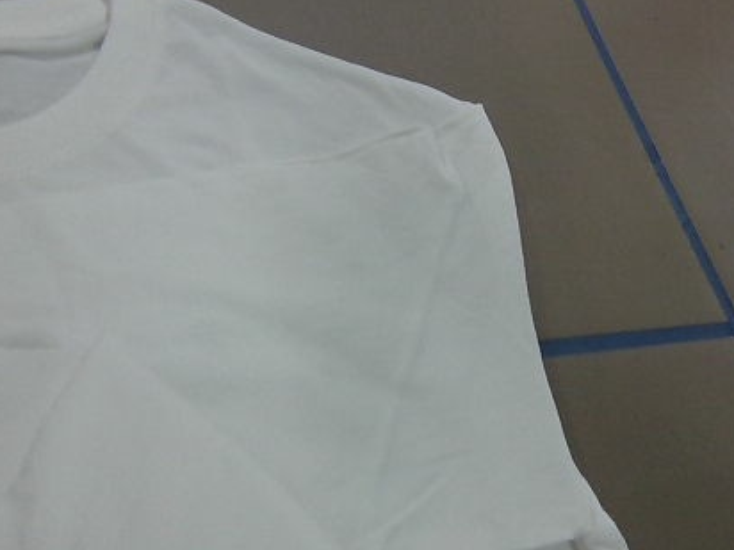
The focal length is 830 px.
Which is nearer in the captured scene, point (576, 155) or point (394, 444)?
point (394, 444)

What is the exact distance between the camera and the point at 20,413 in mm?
293

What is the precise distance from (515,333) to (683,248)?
16.0 centimetres

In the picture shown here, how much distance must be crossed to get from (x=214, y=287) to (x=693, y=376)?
0.258 m

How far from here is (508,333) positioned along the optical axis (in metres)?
0.391

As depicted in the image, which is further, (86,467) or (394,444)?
(394,444)

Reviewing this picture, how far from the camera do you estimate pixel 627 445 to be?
0.390m

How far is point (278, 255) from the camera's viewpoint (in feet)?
1.221

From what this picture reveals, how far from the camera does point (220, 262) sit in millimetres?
359

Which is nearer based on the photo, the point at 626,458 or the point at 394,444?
the point at 394,444

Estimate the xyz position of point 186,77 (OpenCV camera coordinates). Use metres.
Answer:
(-0.085, -0.094, 0.408)

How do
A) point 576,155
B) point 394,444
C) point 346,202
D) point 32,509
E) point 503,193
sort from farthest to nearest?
point 576,155, point 503,193, point 346,202, point 394,444, point 32,509

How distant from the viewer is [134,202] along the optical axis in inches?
14.19

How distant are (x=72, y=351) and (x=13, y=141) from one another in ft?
0.326

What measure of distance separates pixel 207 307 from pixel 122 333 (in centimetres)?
3.6

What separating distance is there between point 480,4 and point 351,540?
366mm

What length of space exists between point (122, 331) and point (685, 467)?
271 mm

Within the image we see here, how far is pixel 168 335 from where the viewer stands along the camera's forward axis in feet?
1.088

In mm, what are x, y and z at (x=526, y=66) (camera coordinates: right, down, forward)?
(101, -133, 524)

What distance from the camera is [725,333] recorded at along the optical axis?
18.19 inches

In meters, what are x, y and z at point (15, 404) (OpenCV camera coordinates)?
(-0.120, 0.045, 0.294)

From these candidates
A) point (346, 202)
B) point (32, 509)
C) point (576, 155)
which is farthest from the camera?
point (576, 155)

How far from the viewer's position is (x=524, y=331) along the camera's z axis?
0.396 meters
